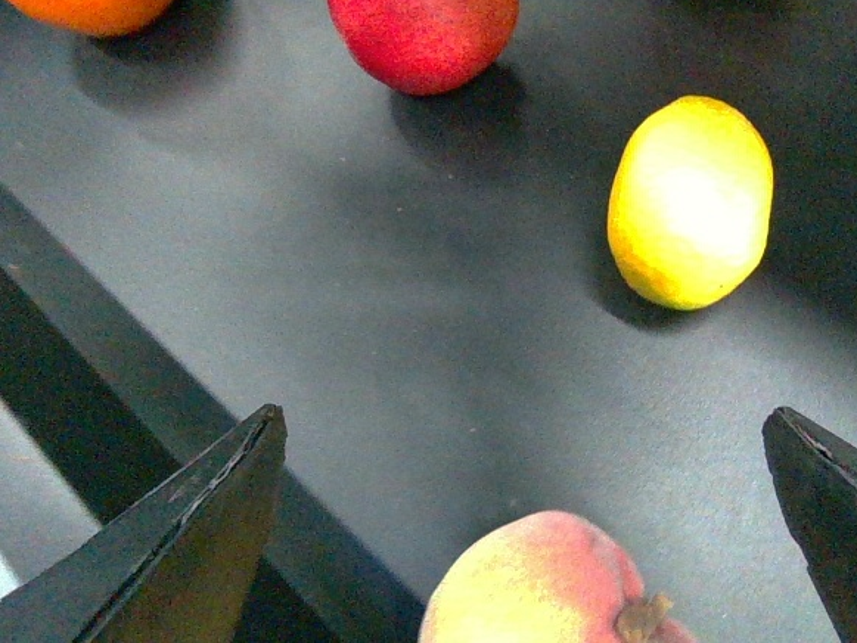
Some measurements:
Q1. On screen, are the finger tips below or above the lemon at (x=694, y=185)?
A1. below

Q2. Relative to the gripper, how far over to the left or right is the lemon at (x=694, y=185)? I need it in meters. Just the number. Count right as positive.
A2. 0.064

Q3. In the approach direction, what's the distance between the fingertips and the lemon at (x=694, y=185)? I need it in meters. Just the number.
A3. 0.108

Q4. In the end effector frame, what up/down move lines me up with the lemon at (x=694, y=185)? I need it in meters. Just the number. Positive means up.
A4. 0.005

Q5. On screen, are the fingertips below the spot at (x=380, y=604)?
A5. no

